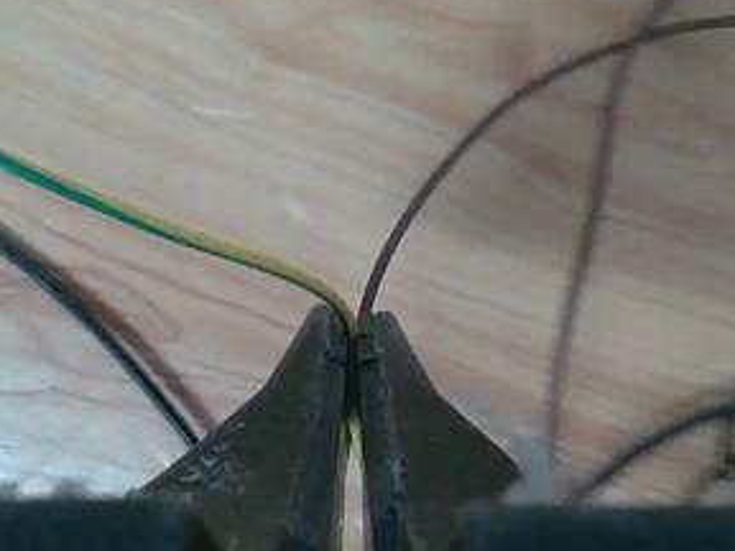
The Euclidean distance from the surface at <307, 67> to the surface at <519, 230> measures 0.05 meters.
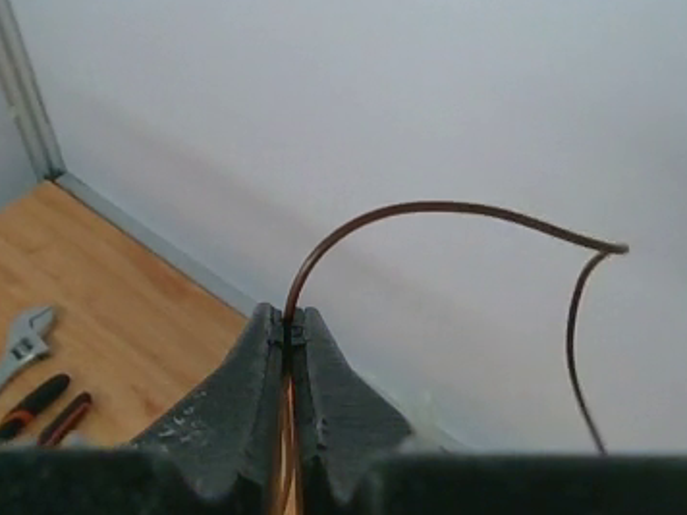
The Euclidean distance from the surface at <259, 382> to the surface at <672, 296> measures 0.40 meters.
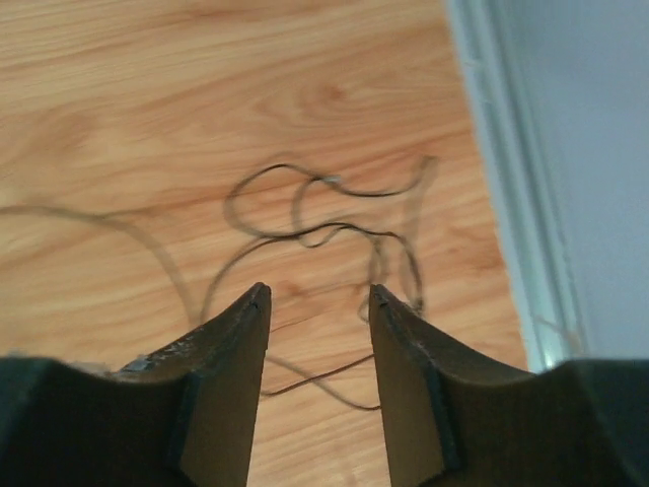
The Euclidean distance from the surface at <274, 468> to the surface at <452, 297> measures 0.16 meters.
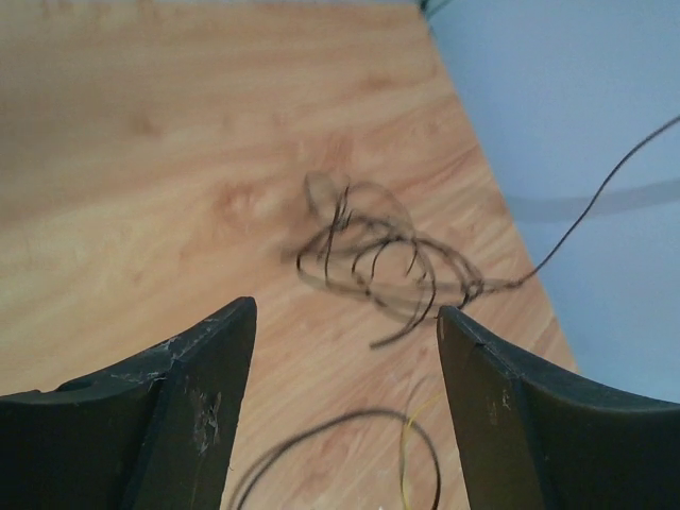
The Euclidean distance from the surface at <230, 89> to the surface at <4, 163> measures 0.15 meters.
